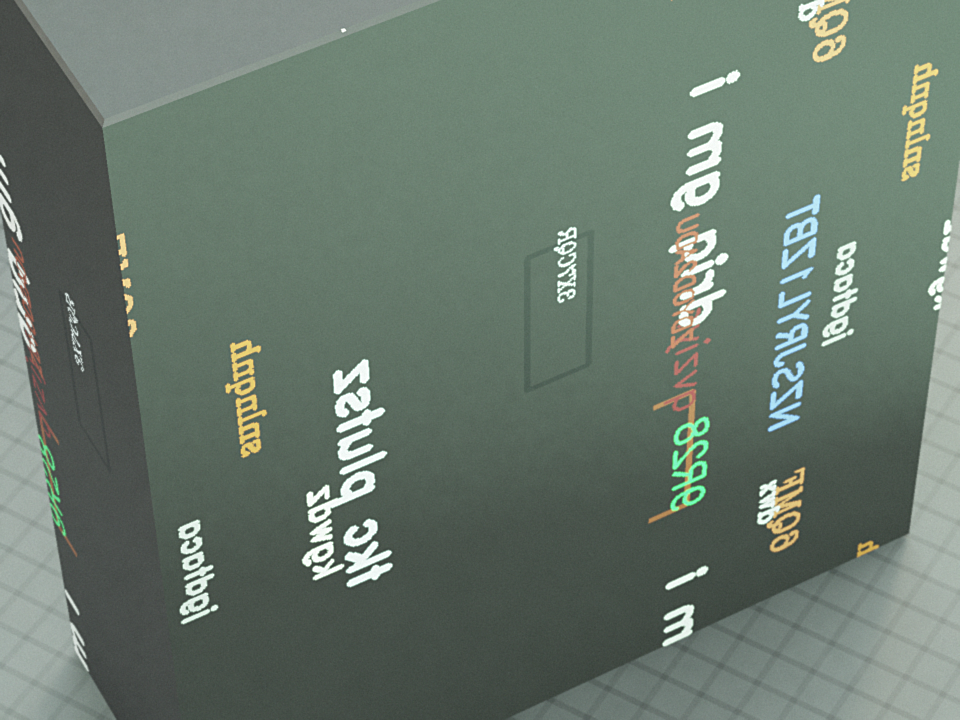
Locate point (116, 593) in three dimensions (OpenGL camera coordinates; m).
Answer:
(-0.068, -0.044, -0.622)

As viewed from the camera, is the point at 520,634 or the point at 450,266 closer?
the point at 450,266

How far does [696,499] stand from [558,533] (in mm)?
32

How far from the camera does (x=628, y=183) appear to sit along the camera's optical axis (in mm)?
573

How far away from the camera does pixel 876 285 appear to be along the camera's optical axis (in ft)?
2.08

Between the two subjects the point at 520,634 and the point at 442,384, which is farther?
the point at 520,634

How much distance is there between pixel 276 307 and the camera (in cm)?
54.8

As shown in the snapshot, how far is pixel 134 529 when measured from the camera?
58.7cm

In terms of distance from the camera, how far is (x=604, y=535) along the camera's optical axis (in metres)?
0.64

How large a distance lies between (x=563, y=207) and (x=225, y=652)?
0.11 meters

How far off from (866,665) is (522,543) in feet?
0.30

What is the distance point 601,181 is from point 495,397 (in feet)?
0.16

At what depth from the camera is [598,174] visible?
0.57 m

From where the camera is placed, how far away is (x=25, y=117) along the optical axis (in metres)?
0.54

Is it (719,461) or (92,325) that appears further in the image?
(719,461)

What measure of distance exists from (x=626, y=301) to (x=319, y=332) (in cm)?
6.6

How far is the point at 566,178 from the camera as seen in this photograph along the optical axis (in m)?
0.56

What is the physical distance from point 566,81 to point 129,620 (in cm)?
14.5

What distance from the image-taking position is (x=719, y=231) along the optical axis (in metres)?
0.60

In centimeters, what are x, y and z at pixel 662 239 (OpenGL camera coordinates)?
(3.2, 2.1, -58.9)

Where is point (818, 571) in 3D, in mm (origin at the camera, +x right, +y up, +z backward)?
(71, -44, -692)
